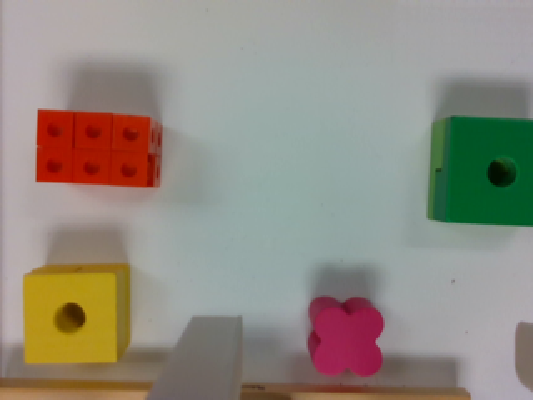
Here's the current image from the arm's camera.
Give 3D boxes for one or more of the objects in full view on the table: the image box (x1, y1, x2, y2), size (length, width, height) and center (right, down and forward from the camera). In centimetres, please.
pink flower-shaped block: [308, 297, 385, 377]; [4.1, 4.0, 2.7]; [4.5, 7.8, 30.3] cm
yellow cube block: [23, 265, 130, 363]; [5.1, 5.1, 3.0]; [-10.6, 6.3, 29.6] cm

